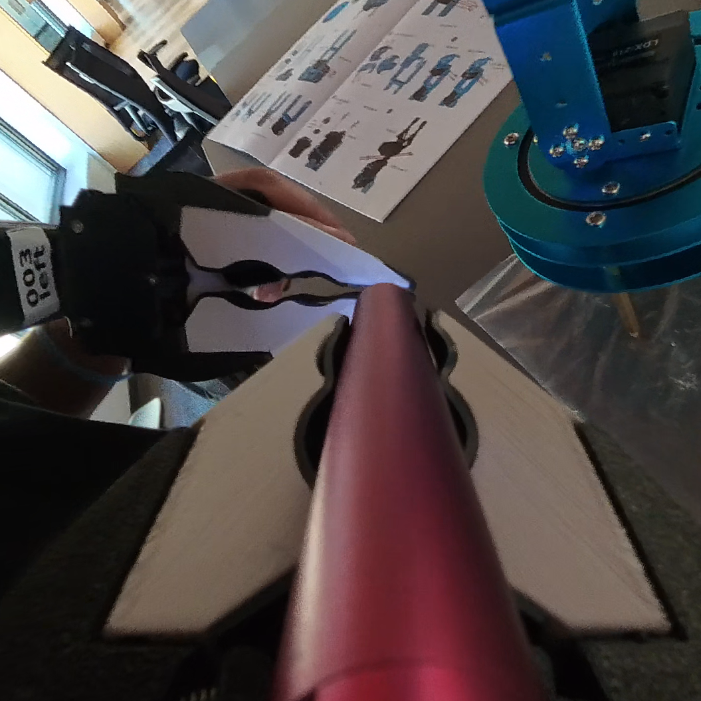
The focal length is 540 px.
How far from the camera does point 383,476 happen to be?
0.067 meters

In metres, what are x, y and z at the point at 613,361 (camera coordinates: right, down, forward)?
(0.121, 0.006, 0.234)

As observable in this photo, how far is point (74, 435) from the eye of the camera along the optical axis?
330 mm

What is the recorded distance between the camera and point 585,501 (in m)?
0.076

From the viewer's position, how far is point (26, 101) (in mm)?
4349

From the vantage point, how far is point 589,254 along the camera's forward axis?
0.192 m

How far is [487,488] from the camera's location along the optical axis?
7.8cm

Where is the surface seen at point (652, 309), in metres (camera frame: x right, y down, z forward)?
(0.140, -0.018, 0.236)

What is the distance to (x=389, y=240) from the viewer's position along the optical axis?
1.247 feet

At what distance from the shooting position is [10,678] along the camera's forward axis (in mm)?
60

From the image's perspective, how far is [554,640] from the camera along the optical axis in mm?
59
